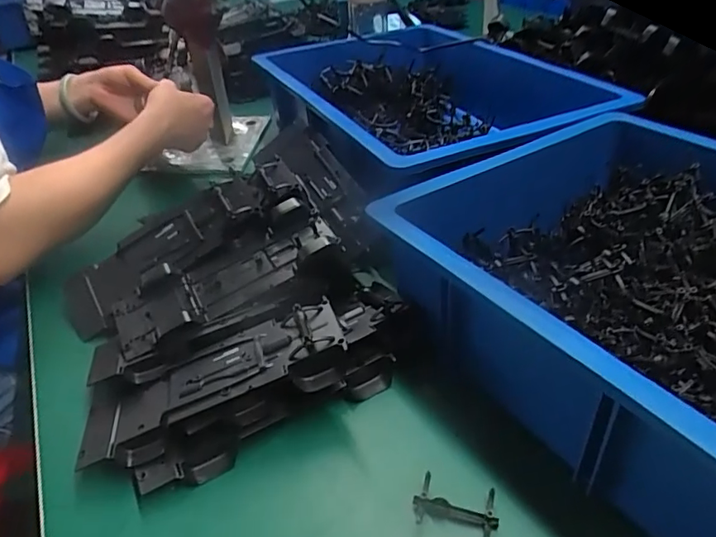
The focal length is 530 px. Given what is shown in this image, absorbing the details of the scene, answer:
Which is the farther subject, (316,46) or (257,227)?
(316,46)

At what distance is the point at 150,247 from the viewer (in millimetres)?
497

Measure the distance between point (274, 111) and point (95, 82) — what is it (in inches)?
10.92

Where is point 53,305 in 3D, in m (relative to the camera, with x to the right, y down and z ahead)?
(-0.294, 0.035, 0.515)

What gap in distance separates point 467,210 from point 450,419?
0.184 m

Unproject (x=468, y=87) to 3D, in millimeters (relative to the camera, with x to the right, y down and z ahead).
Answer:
(167, -274, 807)

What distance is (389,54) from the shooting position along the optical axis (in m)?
0.885

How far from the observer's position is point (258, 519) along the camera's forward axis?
33.4 centimetres

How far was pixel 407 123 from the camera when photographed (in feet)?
2.464

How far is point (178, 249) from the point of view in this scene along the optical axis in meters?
0.487

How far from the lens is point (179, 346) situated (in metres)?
0.416

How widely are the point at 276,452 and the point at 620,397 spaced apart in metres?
0.223

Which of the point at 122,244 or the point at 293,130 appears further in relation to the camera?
the point at 293,130

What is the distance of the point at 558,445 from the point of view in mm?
343

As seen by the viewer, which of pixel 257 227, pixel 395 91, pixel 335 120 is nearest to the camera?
pixel 257 227

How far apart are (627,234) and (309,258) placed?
0.890 feet

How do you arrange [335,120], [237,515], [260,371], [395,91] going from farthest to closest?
[395,91] → [335,120] → [260,371] → [237,515]

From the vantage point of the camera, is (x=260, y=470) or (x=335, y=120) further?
(x=335, y=120)

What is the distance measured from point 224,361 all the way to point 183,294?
94mm

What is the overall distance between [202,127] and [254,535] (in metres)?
0.517

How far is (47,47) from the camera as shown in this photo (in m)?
1.243

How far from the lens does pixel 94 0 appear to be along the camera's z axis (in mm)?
1035

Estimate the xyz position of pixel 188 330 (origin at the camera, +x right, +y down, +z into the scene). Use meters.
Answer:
(-0.132, 0.049, 0.417)
